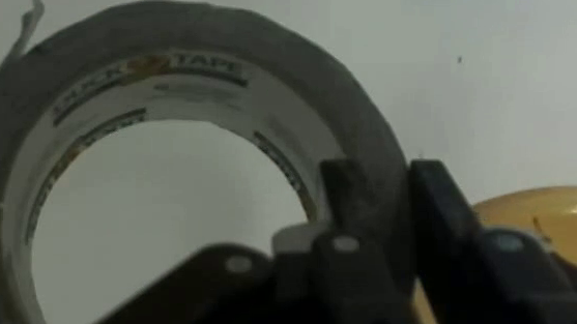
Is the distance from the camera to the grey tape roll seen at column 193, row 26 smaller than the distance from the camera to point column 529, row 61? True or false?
true

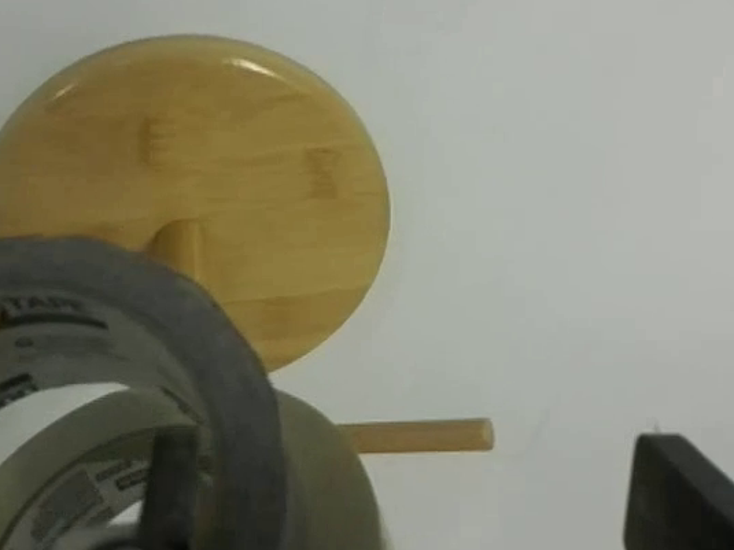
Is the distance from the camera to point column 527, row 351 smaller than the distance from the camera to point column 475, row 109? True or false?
false

